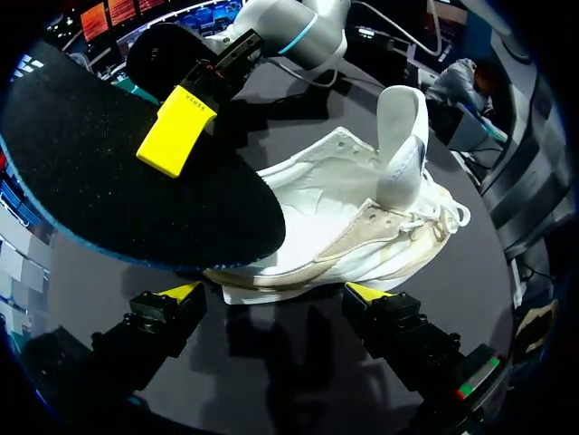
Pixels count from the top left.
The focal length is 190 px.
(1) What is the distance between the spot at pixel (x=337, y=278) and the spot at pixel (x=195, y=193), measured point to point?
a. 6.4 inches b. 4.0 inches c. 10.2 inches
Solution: b
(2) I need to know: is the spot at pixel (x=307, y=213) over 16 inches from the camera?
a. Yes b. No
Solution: b
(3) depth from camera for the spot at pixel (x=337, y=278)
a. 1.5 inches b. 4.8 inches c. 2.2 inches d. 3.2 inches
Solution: b
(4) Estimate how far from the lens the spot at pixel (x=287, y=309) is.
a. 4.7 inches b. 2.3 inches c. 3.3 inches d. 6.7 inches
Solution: d
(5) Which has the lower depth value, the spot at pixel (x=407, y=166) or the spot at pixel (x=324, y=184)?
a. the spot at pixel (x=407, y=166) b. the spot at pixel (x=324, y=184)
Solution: a
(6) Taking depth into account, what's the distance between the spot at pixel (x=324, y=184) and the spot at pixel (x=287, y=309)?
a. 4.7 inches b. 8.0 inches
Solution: a
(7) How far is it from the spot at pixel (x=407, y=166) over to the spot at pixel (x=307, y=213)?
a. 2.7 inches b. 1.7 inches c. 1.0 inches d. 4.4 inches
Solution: d
